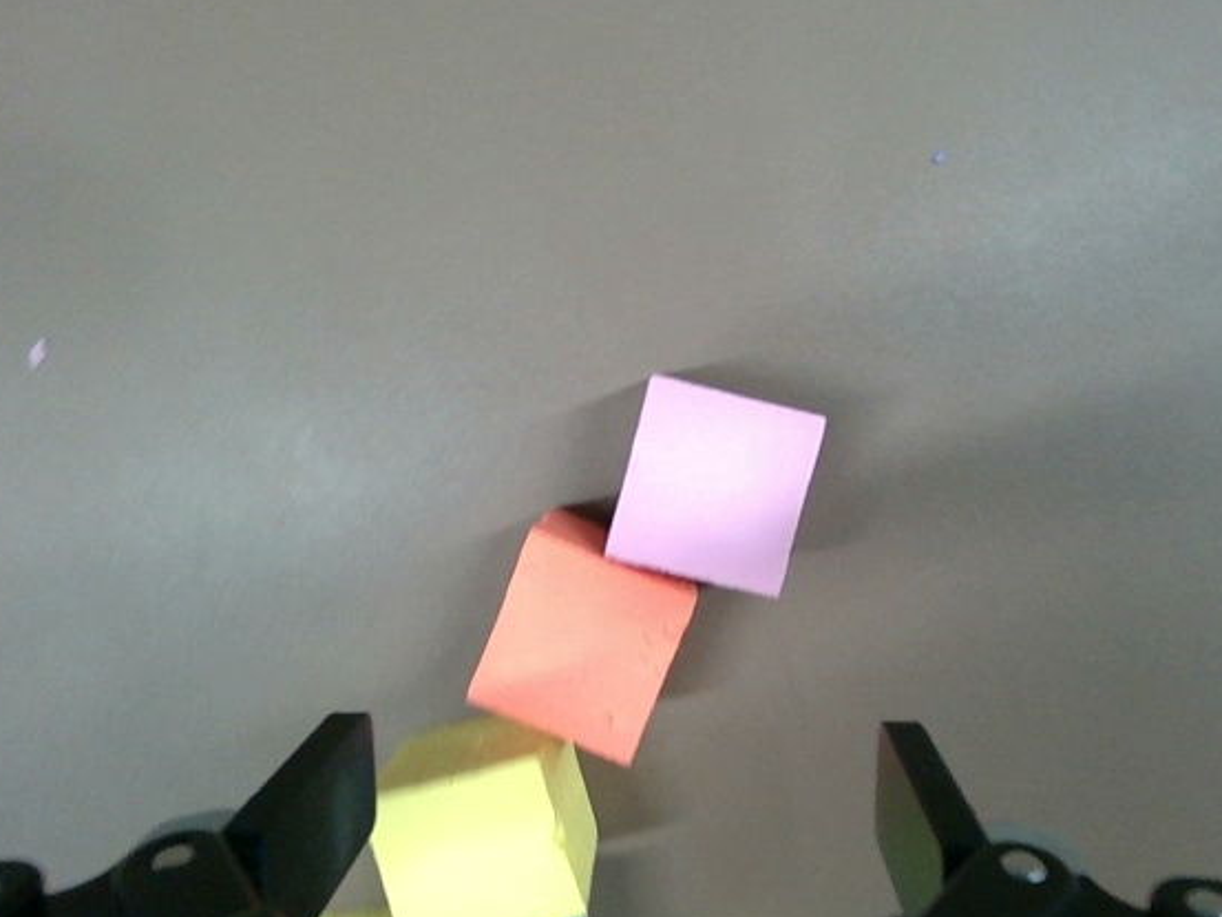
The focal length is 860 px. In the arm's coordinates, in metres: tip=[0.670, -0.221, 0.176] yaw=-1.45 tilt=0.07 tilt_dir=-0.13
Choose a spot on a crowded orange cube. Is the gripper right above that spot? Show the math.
Crowded orange cube: at (584, 635)
Going straight down, the gripper lands at: (644, 623)
Gap right in the image ≈ -0.019 m
Gap up in the image ≈ -0.003 m
Image right, in the arm's axes = (cos(yaw), sin(yaw)) = (cos(-1.45), sin(-1.45)) = (0.121, -0.993)
Image up, in the arm's axes = (-sin(yaw), cos(yaw)) = (0.993, 0.121)
Move = gap right × image right + gap up × image up = -0.019 × (0.121, -0.993) + (-0.003) × (0.993, 0.121) = (-0.005, 0.019) m
Target = tip + move = (0.670, -0.221) + (-0.005, 0.019) = (0.665, -0.202) m
Distance to move = √((-0.005)² + 0.019²) = 0.01965 m
Lined up (within 0.02 m)? 0.01965 < 0.02, so yes
